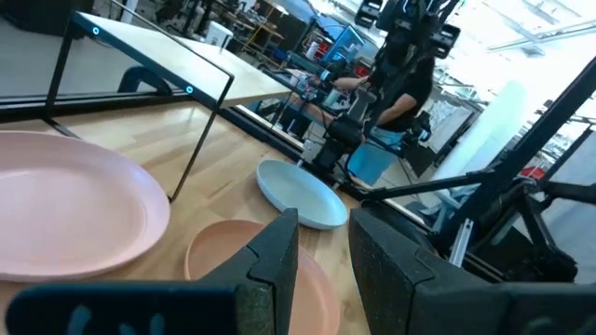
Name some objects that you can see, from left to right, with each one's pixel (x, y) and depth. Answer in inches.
pink plate: [71, 208]; 11.8 in
light blue plate: [286, 185]; 24.3 in
orange plate: [316, 310]; 14.3 in

